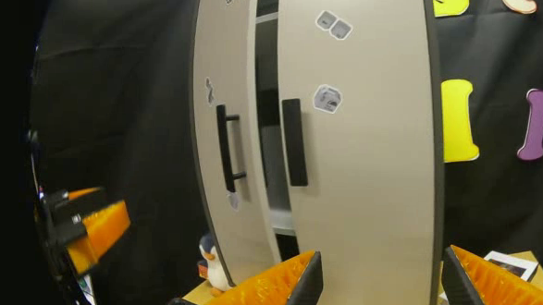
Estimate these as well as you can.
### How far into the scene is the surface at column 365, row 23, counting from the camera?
about 36.9 centimetres

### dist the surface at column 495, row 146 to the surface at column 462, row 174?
about 16.7 centimetres

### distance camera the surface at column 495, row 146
about 73.2 centimetres

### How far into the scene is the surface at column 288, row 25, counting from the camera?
about 41.2 centimetres

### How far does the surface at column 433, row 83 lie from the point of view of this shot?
about 35.3 centimetres

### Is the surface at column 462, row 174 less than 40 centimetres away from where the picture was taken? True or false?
false

